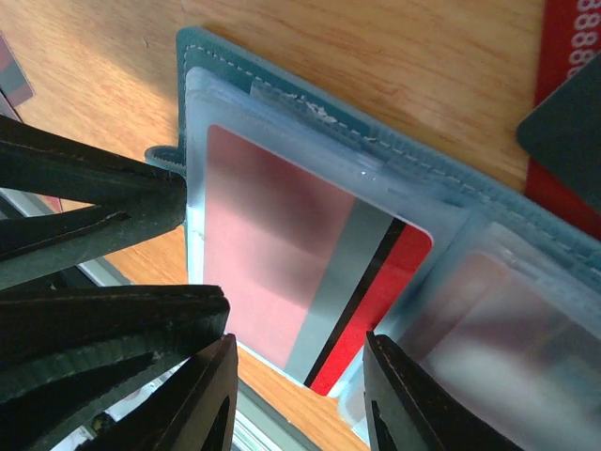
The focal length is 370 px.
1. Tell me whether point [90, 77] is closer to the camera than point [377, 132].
no
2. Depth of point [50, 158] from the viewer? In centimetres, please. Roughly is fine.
7 cm
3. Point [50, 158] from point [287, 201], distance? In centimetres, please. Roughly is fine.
5 cm
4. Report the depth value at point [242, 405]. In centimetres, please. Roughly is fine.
23 cm
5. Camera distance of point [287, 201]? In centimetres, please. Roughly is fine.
8 cm
